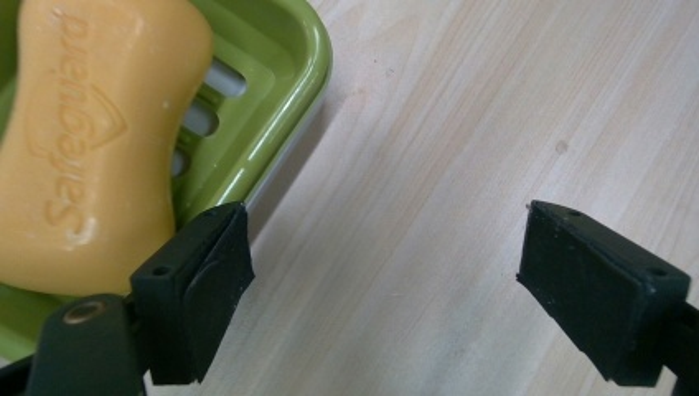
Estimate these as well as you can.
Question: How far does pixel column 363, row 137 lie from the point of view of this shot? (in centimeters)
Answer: 14.7

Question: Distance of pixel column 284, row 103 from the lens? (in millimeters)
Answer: 107

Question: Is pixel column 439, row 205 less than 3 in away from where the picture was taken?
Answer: no

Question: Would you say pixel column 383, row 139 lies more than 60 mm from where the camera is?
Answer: yes

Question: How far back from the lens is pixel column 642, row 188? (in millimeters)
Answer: 167

